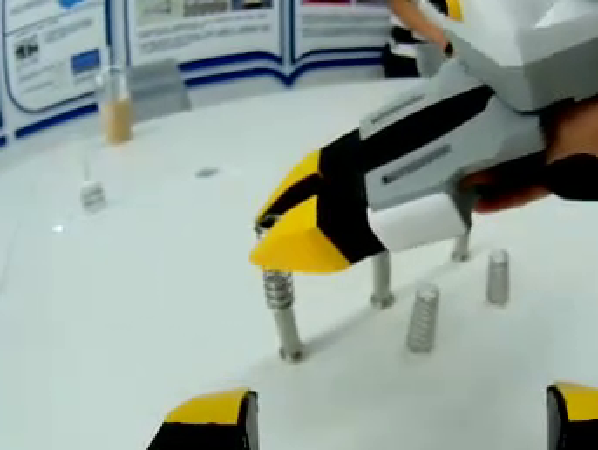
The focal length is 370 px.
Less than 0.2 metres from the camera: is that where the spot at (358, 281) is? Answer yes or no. No
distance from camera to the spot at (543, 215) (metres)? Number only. 0.324
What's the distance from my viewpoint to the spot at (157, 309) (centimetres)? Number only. 26.9
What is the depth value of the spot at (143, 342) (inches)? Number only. 9.4
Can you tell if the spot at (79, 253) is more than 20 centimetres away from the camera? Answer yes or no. Yes
